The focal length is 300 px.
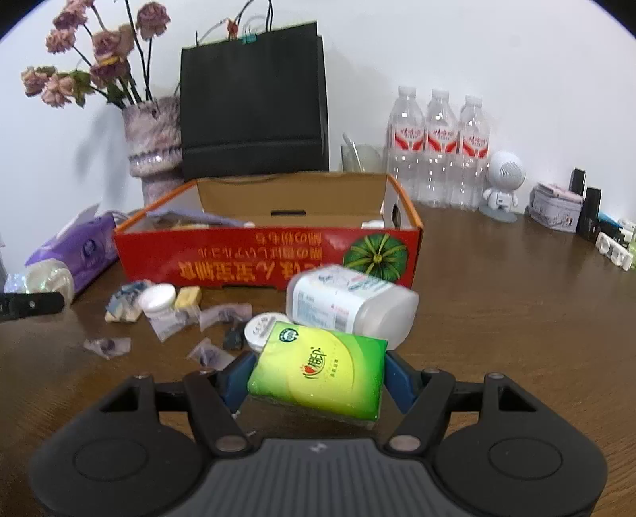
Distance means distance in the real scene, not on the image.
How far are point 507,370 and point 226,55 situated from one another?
571 mm

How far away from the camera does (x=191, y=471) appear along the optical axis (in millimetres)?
44

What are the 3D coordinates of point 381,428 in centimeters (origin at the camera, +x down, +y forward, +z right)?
(8.2, 15.3, 3.5)

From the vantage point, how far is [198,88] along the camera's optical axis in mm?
389

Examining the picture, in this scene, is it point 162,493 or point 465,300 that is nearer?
point 162,493

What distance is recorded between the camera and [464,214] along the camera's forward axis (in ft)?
1.626

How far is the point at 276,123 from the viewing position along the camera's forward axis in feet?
1.349

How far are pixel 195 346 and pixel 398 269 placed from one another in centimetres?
19.2

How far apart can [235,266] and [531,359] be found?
286 mm

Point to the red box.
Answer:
[270,258]

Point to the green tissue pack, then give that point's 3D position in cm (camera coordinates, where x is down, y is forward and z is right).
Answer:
(322, 370), at (3.4, 11.8, 0.1)

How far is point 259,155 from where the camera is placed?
1.451 feet

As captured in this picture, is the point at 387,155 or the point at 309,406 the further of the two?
the point at 387,155

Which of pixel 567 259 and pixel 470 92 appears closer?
pixel 567 259

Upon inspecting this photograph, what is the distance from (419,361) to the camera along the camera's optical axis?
0.693 ft

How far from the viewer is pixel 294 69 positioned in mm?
358

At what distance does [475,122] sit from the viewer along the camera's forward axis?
1.365 ft

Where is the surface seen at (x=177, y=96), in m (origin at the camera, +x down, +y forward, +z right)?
(-0.363, 0.431, -0.271)

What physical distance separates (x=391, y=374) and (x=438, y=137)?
0.472m
